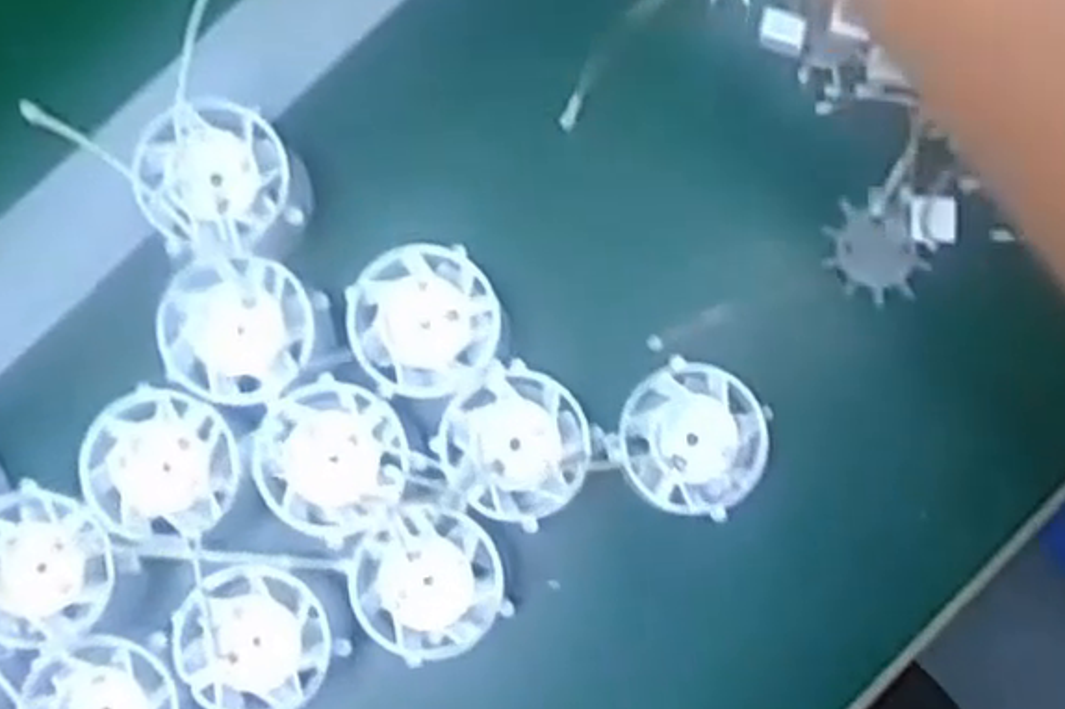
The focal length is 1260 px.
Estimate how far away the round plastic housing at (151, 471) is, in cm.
41.7
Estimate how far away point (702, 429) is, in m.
0.43
